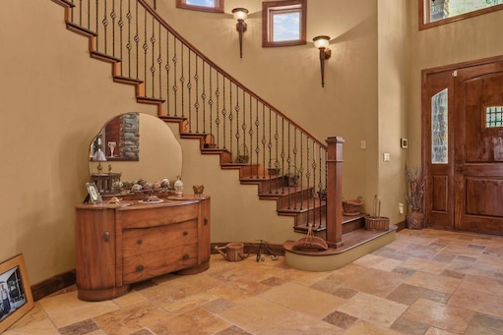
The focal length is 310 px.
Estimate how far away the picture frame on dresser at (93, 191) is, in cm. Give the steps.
Endpoints: (91, 182), (96, 204)
Real span ≈ 19.4 cm
Span in pixels = √((96 - 91)² + (204 - 182)²) = 23 px
Distance = focal length × real span / span in pixels = 310 × 19.4 / 23 = 261.5 cm
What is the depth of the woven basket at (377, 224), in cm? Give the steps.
Endpoints: (364, 223), (389, 224)
Real span ≈ 35.8 cm
Span in pixels = √((389 - 364)² + (224 - 223)²) = 25 px
Distance = focal length × real span / span in pixels = 310 × 35.8 / 25 = 443.9 cm
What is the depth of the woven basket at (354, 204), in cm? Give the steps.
Endpoints: (342, 206), (364, 206)
Real span ≈ 32.7 cm
Span in pixels = 364 - 342 = 22 px
Distance = focal length × real span / span in pixels = 310 × 32.7 / 22 = 460.8 cm
